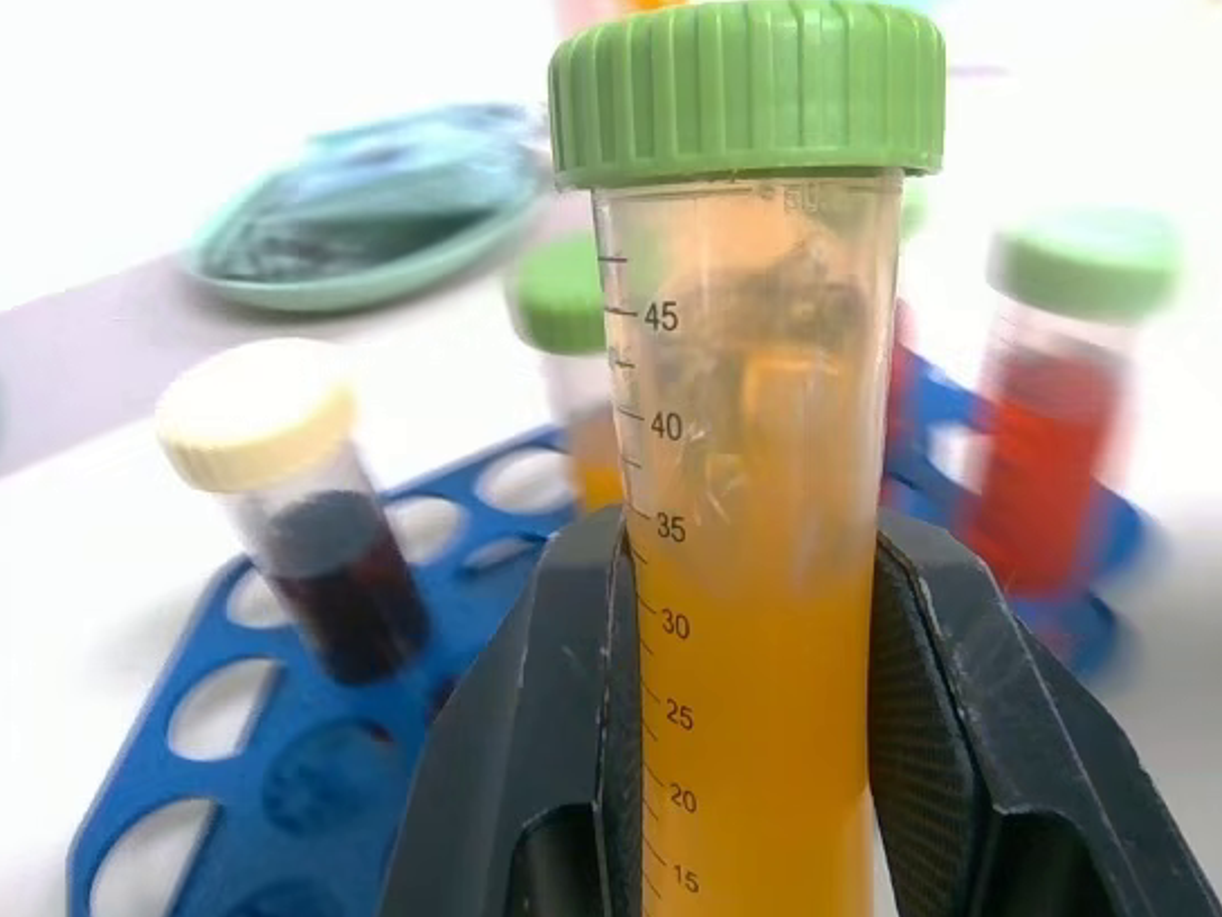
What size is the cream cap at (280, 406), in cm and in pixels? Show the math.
True size ≈ 3.4 cm
Edges: (165, 448), (349, 382)
Size in the image = √((349 - 165)² + (448 - 382)²) = 195 px
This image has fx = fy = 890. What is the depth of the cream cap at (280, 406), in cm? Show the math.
Depth = focal length × true size / size in the image = 890 × 3.4 / 195 = 15.5 cm
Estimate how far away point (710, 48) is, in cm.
6.4
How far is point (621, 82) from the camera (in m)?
0.068
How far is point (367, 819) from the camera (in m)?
0.177
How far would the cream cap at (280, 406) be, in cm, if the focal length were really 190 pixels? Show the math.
Depth = focal length × true size / size in the image = 190 × 3.4 / 195 = 3.3 cm
